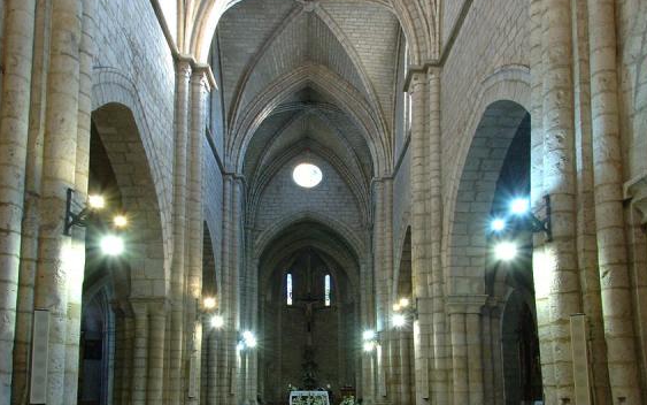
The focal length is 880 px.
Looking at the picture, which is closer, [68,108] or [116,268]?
[68,108]

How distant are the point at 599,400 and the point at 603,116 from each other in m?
3.11

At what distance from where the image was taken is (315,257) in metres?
50.0

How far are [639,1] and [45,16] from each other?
22.5ft

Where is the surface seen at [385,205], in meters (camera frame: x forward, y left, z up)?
(33.35, -2.37, -0.11)

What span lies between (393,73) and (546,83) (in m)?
20.8

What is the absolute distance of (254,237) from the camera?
139 ft

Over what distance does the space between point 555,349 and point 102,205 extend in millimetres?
11041

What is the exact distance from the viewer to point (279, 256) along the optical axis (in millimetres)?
47368

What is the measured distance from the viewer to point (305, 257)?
49774 millimetres

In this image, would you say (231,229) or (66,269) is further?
(231,229)

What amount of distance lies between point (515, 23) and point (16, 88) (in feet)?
25.1

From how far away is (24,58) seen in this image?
32.7 ft

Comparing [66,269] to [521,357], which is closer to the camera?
[66,269]

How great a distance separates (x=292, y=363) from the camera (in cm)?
4967

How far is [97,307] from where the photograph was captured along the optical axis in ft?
108

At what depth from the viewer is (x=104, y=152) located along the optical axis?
714 inches

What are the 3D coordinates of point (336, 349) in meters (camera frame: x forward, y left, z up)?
(50.10, -0.72, -8.34)

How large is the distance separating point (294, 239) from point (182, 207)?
26756 mm

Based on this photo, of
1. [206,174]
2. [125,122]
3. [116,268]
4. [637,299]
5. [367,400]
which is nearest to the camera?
[637,299]

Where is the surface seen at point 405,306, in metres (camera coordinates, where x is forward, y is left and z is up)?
(28.48, -2.65, -3.37)

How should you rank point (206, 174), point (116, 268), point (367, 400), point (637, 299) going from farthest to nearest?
1. point (367, 400)
2. point (206, 174)
3. point (116, 268)
4. point (637, 299)

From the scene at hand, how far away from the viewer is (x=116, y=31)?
14.4m
